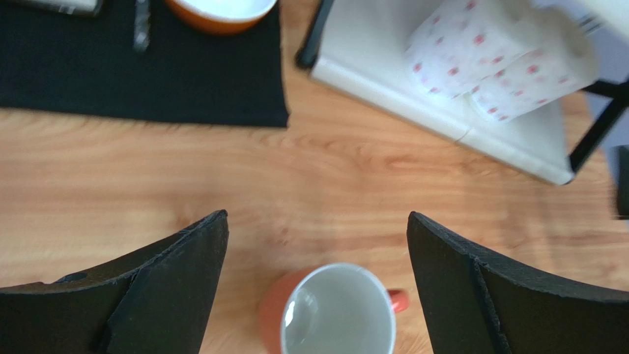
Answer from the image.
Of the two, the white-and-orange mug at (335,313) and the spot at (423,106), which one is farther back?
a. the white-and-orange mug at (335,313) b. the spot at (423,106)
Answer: b
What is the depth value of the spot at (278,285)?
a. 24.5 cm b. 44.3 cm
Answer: a
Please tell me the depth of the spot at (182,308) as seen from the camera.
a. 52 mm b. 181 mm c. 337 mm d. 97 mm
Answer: d
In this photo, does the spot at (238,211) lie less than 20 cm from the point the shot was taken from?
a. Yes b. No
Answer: b
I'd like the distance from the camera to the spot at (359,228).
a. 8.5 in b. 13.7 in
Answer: b
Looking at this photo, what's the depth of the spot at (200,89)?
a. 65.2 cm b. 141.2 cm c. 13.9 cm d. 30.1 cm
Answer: d
